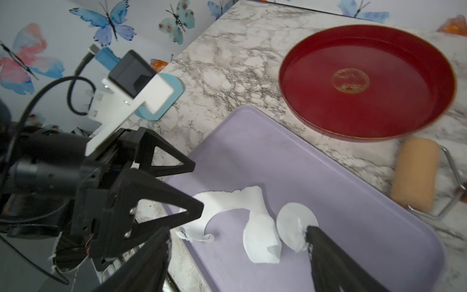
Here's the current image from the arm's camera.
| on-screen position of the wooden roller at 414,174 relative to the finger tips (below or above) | above |
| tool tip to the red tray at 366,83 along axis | 11.9 inches |
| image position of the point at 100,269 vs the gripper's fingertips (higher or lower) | lower |
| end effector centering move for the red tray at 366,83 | right 10.8 inches / up 1.7 inches |
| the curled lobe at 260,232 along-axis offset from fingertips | 4.5 inches |
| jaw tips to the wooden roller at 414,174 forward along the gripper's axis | 4.9 inches |
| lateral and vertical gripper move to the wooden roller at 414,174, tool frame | right 9.7 inches / down 1.8 inches |
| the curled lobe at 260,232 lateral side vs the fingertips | right |
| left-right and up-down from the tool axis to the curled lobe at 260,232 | right 1.6 inches / down 5.9 inches |
